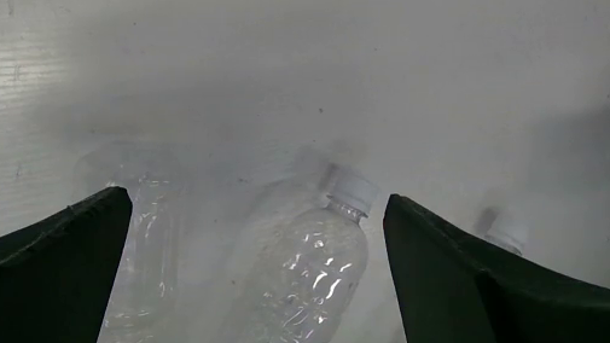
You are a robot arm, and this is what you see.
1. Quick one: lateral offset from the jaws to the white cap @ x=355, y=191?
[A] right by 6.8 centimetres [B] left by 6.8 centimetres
A
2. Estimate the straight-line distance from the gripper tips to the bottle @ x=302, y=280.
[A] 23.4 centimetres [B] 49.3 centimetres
A
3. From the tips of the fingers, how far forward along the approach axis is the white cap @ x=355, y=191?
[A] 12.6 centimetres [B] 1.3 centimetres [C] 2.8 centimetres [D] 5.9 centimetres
A
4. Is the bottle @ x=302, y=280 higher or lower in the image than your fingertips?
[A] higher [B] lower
B
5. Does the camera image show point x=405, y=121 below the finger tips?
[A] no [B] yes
A
